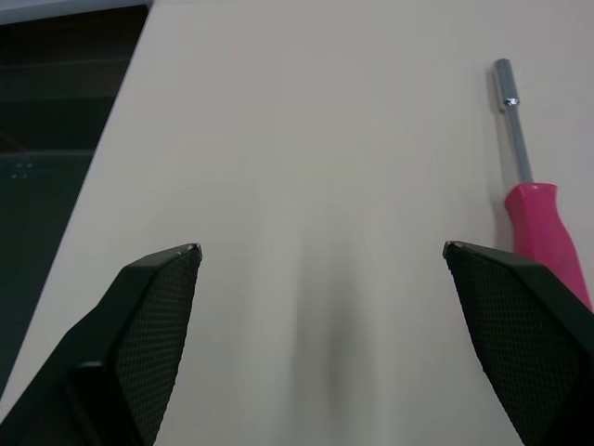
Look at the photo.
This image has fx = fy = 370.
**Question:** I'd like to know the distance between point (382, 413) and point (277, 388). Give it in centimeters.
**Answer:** Approx. 4.4cm.

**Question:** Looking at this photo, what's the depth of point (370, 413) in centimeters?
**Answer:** Approx. 14.5cm.

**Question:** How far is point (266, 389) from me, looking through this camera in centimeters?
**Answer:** Approx. 15.5cm.

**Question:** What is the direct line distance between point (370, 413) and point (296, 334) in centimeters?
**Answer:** Approx. 4.4cm.

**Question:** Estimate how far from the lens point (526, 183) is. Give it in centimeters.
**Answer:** Approx. 17.0cm.

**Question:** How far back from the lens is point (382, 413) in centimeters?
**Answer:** Approx. 14.4cm.

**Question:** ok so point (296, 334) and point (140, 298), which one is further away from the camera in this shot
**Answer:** Point (296, 334).

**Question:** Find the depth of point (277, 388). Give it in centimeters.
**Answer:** Approx. 15.4cm.

